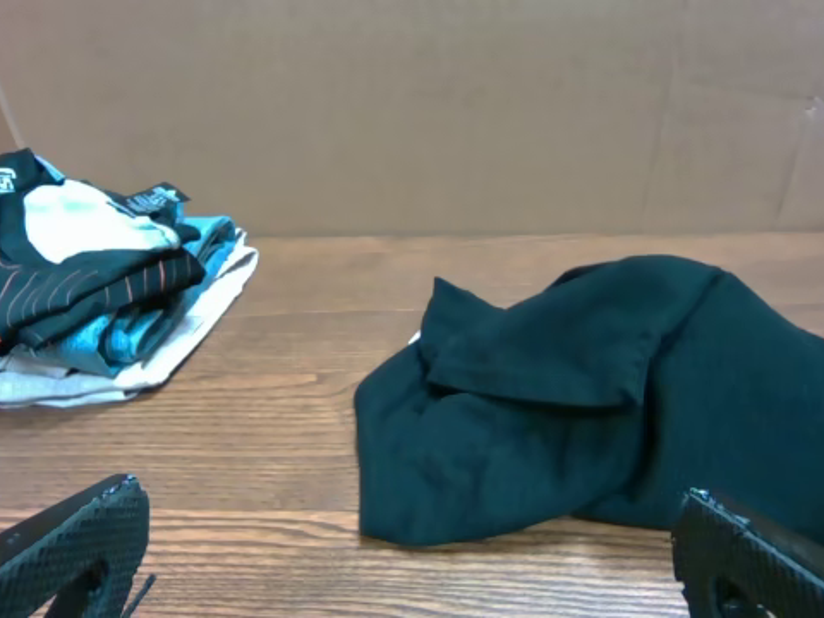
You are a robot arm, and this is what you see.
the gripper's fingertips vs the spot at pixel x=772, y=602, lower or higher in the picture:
higher
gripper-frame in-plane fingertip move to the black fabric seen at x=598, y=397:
0.084 metres right / 0.076 metres down
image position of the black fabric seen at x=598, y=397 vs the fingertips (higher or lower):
higher
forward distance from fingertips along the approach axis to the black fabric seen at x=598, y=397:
0.141 metres
